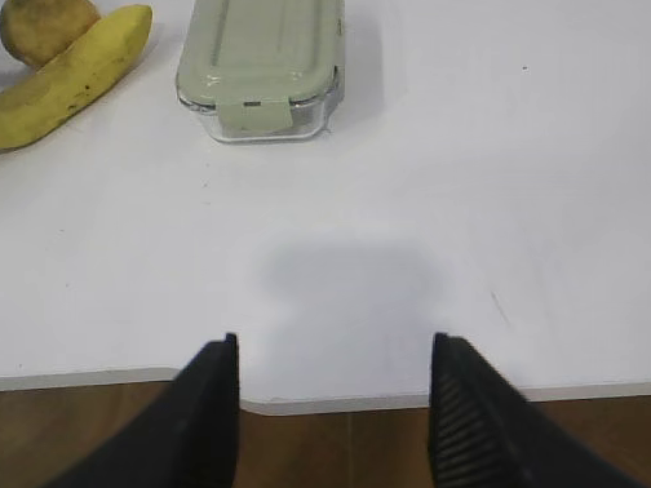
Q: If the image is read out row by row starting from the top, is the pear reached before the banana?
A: yes
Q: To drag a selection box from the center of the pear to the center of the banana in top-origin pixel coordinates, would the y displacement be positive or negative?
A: positive
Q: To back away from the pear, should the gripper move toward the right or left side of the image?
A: right
